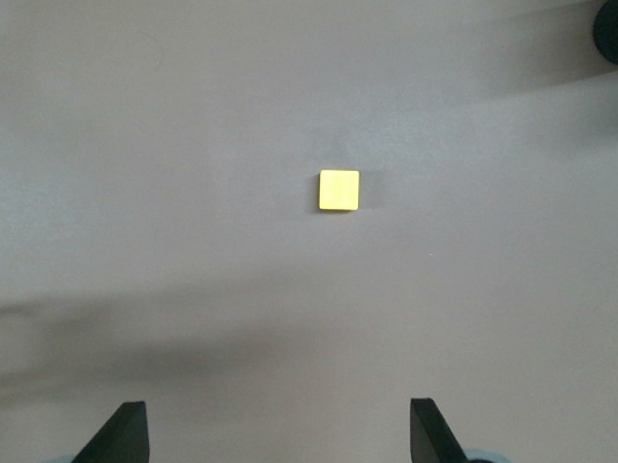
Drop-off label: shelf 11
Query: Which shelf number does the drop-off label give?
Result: Shelf 11
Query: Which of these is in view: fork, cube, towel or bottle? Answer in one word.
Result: Cube
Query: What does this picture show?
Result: A small yellow block sits on a plain grey surface, with two dark gripper fingers at the bottom edge and part of a dark rounded object in the top right corner.
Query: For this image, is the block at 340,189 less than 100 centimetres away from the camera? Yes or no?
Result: Yes
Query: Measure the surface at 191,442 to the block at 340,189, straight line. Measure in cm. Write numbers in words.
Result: Forty-two centimetres
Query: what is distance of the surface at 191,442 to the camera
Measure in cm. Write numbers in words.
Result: Sixty-four centimetres
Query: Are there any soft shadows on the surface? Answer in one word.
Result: Yes
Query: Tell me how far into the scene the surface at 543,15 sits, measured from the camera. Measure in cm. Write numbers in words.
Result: Sixty centimetres
